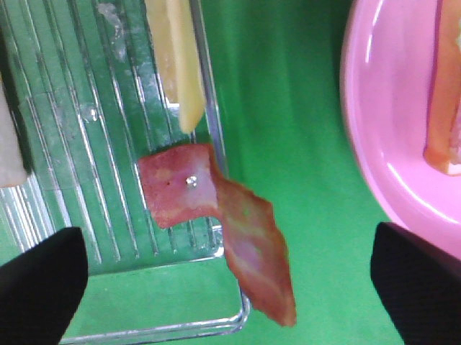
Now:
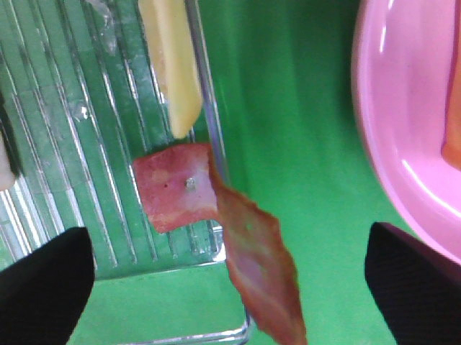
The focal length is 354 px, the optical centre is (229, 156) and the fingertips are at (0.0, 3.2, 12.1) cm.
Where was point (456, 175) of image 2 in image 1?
[437, 177]
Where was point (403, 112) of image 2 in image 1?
[387, 118]
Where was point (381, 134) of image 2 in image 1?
[367, 137]
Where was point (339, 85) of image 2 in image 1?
[330, 92]
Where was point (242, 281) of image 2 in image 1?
[239, 265]
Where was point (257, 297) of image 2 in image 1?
[252, 278]
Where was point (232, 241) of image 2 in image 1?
[230, 229]
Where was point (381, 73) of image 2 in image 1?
[367, 82]
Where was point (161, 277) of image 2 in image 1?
[162, 271]
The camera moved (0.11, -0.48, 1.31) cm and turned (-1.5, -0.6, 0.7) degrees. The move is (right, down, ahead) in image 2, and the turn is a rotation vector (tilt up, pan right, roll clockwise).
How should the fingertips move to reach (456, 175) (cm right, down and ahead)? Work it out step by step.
Same point in image 1: (437, 177)
Lens distortion: small
Corrected for the turn = (437, 177) rotated by (1.5, 0.6, -0.7) degrees = (442, 165)
Disparity in x = 442 − 456 = -14 px
Pixels from centre = 442 − 229 = 213 px
Depth = (focal length × move right − pixels from centre × move ahead) / disparity = (354 × 0.11 − 213 × 1.31) / (-14) = (38.94 − 279.03) / (-14) = -240.09 / (-14) = 17.1 cm
Right of the camera ≈ 10.8 cm
Down from the camera ≈ 0.9 cm
Offset = (right, down, depth) − fingertips = (10.8, 0.9, 17.1) − (0.0, 3.2, 12.1) = (10.8, -2.3, 5.0) cm
If I closed now, would that point be between the fingertips? no
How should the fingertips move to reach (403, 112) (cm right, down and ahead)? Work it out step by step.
Same point in image 1: (387, 118)
Lens distortion: small, but there's too little parallax to triangulate reliably
Estimated depth ≈ 16.2 cm
Right of the camera = (x − centre x) × depth / focal length = (403 − 229) × 16.2 / 354 = 8.0 cm
Down from the camera = (y − centre y) × depth / focal length = (112 − 156) × 16.2 / 354 = -2.0 cm
Offset = (right, down, depth) − fingertips = (8.0, -2.0, 16.2) − (0.0, 3.2, 12.1) = (8.0, -5.2, 4.1) cm
If I closed now, would that point be between the fingertips? no
